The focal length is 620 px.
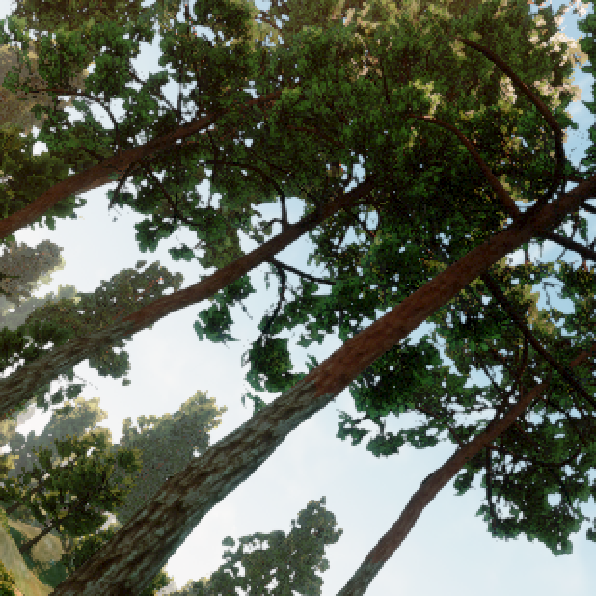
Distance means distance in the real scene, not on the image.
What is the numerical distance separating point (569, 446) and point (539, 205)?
17.0 metres

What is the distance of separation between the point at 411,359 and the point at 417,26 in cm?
1291

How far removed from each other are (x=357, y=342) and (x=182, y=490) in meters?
4.13

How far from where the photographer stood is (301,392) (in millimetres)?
9902

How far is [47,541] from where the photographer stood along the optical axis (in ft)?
157

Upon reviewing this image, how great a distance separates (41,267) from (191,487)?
7743 centimetres

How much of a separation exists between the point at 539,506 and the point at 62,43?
22.8 meters

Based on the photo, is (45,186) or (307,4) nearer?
(45,186)

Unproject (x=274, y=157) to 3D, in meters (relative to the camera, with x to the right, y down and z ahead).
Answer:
(-0.86, -4.69, 21.68)

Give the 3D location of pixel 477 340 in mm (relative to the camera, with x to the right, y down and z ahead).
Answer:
(4069, 1053, 14425)

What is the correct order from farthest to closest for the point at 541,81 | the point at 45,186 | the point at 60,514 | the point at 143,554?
the point at 60,514
the point at 45,186
the point at 541,81
the point at 143,554

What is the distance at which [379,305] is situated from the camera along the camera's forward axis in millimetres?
24099

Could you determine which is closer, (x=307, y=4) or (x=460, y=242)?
(x=460, y=242)

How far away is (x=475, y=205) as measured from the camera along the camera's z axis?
737 inches

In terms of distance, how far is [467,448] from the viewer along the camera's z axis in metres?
22.4

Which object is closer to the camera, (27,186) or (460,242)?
(460,242)

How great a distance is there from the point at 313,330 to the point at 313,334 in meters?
0.15

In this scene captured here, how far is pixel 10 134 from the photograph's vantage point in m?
28.2

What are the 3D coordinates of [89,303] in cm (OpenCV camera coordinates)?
(-2014, 79, 5832)

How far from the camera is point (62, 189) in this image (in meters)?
18.2

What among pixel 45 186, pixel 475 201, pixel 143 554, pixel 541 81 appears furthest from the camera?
pixel 45 186

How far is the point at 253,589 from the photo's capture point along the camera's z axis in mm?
64506

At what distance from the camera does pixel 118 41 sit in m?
18.1
